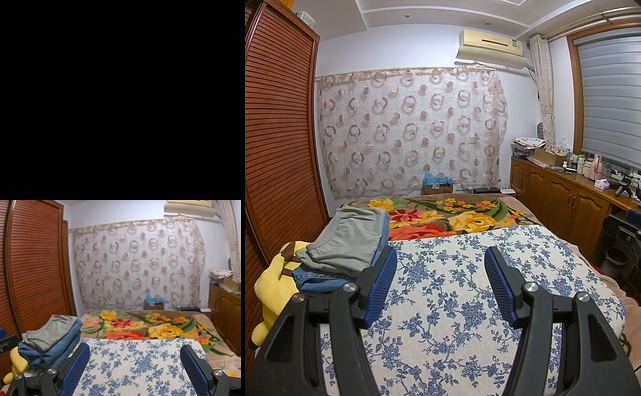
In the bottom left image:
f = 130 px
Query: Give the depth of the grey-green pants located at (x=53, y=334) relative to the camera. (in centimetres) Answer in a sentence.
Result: The grey-green pants located at (x=53, y=334) sits 45.1 centimetres from the camera.
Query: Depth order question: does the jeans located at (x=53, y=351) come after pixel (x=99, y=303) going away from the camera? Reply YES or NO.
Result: NO.
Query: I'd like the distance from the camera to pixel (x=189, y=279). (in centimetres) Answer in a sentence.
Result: Pixel (x=189, y=279) appears at a camera distance of 189.6 centimetres.
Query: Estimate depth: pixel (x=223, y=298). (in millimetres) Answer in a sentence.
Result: Pixel (x=223, y=298) sits 1403 millimetres from the camera.
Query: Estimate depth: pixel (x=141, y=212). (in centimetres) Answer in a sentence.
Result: The estimated depth of pixel (x=141, y=212) from the camera is 183.6 centimetres.
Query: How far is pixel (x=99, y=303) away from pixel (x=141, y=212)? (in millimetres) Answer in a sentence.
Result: The segment joining pixel (x=99, y=303) and pixel (x=141, y=212) has a length of 1766 millimetres.
